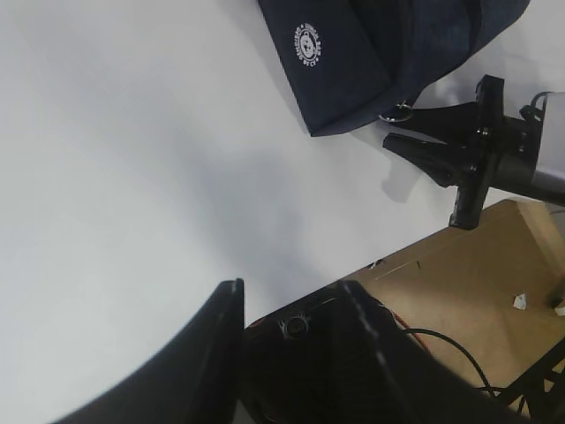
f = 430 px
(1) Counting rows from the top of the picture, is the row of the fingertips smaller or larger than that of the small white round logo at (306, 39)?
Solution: larger
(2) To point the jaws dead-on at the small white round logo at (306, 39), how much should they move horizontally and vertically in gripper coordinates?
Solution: 0.017 meters to the right, then 0.065 meters up
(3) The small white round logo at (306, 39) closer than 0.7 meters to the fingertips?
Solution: yes
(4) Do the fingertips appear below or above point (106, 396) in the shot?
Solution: above
